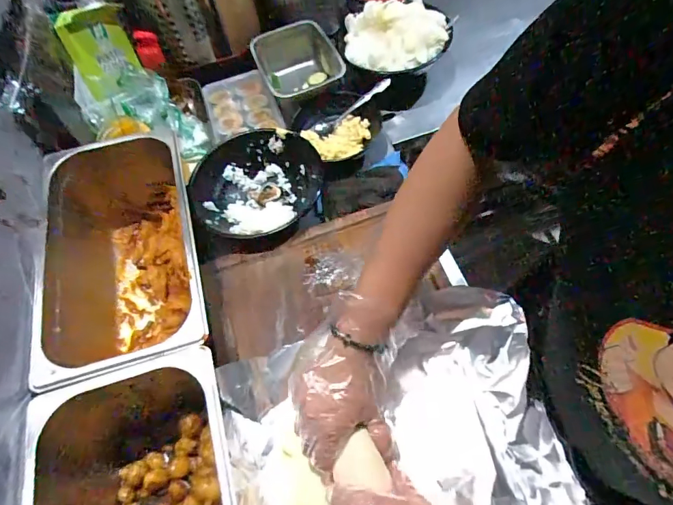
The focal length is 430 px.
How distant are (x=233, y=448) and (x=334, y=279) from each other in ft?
0.751

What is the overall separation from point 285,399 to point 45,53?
549 mm

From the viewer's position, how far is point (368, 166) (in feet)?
2.190

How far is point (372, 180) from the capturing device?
65.9 cm

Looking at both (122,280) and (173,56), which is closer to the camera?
(122,280)

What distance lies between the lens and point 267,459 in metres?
0.459

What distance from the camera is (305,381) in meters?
0.408

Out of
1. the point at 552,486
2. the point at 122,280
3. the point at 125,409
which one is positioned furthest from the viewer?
the point at 122,280

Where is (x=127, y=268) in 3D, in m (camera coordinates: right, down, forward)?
(-0.310, 0.024, 0.635)

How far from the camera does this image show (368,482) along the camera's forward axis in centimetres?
40.3

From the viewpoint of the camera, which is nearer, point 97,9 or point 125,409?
point 125,409

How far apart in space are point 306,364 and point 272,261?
0.197 meters

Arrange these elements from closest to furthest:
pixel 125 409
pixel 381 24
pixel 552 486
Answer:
pixel 552 486
pixel 125 409
pixel 381 24

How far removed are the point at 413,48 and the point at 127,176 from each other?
0.496 meters

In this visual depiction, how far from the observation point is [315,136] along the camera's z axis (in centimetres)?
70.3

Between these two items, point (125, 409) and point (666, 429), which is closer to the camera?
point (666, 429)

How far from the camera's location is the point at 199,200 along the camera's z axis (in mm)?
625

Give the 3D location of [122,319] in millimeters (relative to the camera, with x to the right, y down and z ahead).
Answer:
(-296, 93, 591)

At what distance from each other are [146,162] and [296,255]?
0.253 metres

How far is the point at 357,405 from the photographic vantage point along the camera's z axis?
0.403 metres

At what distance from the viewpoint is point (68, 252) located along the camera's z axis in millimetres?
606

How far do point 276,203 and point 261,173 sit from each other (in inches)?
2.68

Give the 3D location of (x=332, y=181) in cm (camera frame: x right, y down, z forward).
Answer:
(-0.7, -10.8, 65.3)
